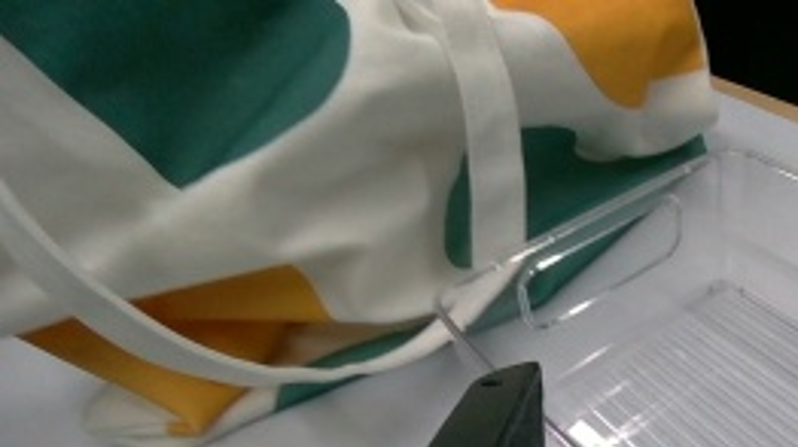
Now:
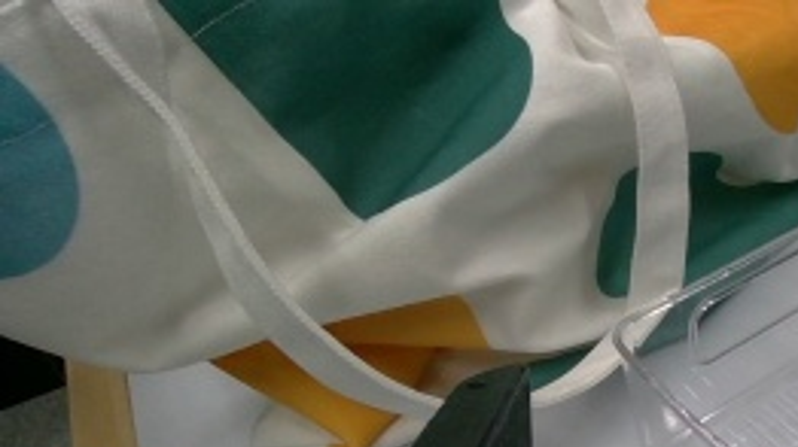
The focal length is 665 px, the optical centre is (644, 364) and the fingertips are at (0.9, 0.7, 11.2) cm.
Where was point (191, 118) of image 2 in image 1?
out of view
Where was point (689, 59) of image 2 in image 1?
[518, 32]
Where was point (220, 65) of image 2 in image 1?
out of view
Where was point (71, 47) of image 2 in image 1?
out of view
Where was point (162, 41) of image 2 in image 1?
out of view
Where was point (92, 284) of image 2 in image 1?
out of view
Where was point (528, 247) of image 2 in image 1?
[361, 218]
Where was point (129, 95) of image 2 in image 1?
out of view
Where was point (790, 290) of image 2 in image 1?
[626, 256]
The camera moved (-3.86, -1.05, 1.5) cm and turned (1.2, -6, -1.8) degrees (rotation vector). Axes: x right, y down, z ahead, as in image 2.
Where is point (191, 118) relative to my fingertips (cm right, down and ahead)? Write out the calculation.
Match in image 1: out of view, so can't triangulate
Depth ≈ 20.1 cm
Right of the camera ≈ -13.9 cm
Down from the camera ≈ -7.5 cm
From the fingertips = (right, down, depth) - fingertips = (-13.9, -7.5, 20.1) - (0.9, 0.7, 11.2) = (-14.8, -8.2, 8.9) cm
Would closing now pinch that exact spot? no
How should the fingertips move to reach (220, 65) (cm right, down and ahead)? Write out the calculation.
Match in image 1: out of view, so can't triangulate
Depth ≈ 20.3 cm
Right of the camera ≈ -13.1 cm
Down from the camera ≈ -9.3 cm
From the fingertips = (right, down, depth) - fingertips = (-13.1, -9.3, 20.3) - (0.9, 0.7, 11.2) = (-14.0, -10.0, 9.1) cm
Would closing now pinch that exact spot? no
